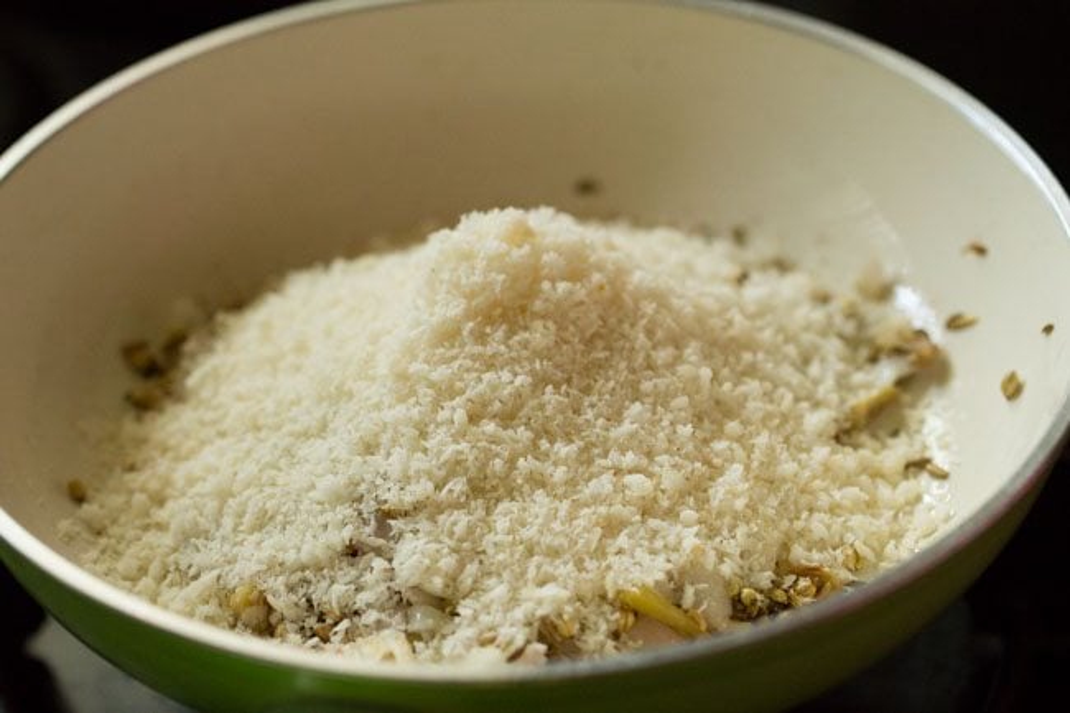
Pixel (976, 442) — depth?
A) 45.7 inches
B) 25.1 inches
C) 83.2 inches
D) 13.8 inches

D)

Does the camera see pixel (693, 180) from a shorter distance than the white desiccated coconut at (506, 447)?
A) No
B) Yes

A)

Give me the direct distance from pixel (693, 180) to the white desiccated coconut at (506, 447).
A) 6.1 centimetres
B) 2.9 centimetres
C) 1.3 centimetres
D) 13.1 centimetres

D)

